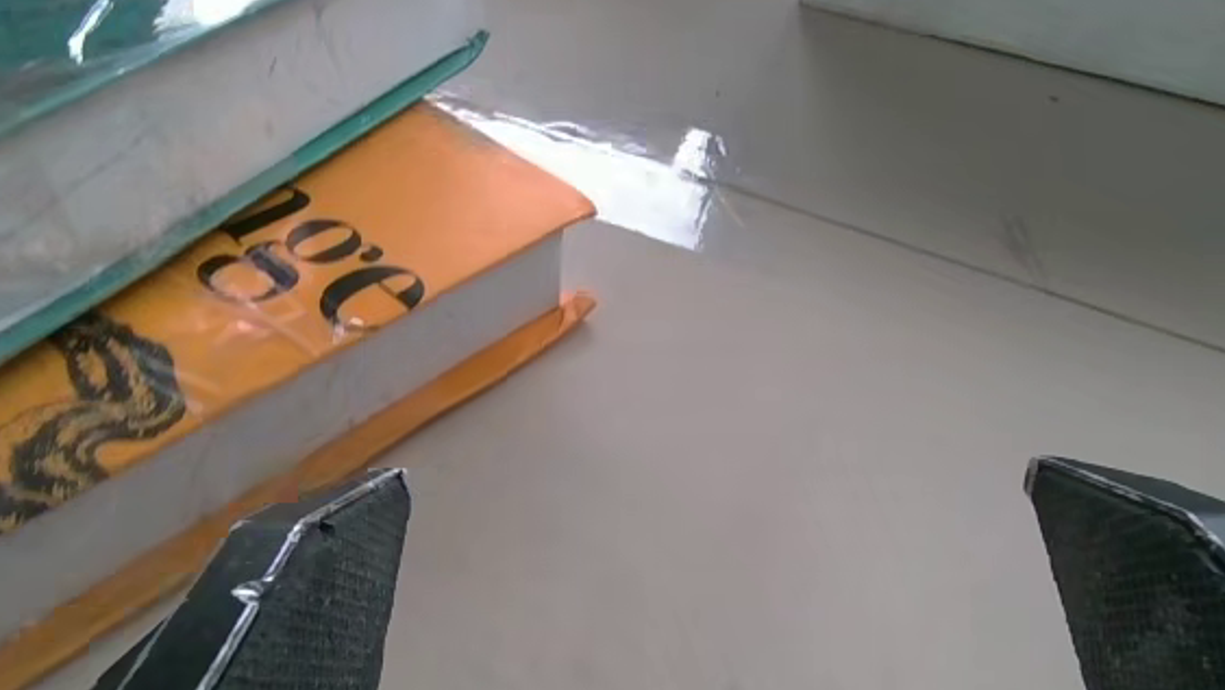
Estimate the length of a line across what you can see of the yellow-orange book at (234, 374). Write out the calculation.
Actual size ~ 4.3 cm
Edge pixels: (171, 264), (289, 470)
Size in pixels = sqrt((289 - 171)**2 + (470 - 264)**2) = 237 px
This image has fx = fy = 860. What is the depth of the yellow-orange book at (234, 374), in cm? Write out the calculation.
Distance = focal length * actual size / size in pixels = 860 * 4.3 / 237 = 15.6 cm
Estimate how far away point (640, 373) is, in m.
0.186
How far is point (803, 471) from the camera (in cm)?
16.6
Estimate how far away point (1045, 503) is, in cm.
9.7
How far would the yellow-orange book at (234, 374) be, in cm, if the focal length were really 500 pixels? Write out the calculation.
Distance = focal length * actual size / size in pixels = 500 * 4.3 / 237 = 9.1 cm
